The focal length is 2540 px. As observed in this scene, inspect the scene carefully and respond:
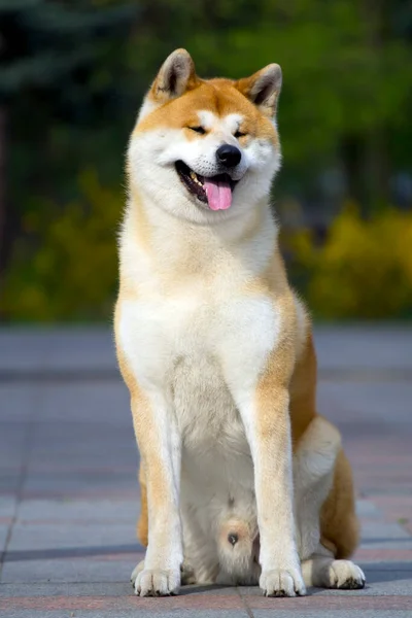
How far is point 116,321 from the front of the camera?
33.5 ft

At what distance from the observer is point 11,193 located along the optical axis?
63745 millimetres

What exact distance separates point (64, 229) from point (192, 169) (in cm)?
4091

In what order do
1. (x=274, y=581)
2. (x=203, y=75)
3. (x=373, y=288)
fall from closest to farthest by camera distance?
(x=274, y=581) < (x=373, y=288) < (x=203, y=75)

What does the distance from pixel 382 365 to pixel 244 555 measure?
22879 millimetres

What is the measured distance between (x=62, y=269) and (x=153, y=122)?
4099cm

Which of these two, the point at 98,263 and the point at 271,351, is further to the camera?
the point at 98,263

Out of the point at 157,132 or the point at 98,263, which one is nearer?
the point at 157,132

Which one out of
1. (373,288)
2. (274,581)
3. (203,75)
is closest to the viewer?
(274,581)

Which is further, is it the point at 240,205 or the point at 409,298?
the point at 409,298

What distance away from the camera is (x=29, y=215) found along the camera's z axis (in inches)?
2172

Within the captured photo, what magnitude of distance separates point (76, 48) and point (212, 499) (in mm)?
36382

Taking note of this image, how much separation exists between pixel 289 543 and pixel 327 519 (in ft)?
2.48

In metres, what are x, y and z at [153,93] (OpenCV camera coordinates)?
(-0.21, -0.89, 10.46)

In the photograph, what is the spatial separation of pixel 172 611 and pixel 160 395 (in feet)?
3.31

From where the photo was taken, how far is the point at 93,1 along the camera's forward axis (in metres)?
54.9

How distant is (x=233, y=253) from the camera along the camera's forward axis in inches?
401

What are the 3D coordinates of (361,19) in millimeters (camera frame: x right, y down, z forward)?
(3902, -7299, 63913)

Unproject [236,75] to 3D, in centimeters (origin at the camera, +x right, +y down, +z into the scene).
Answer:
(72, -553, 6016)

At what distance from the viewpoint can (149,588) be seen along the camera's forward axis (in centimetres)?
975

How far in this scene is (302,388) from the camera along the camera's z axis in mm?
10461

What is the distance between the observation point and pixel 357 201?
66378 millimetres

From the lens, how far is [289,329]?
10055mm
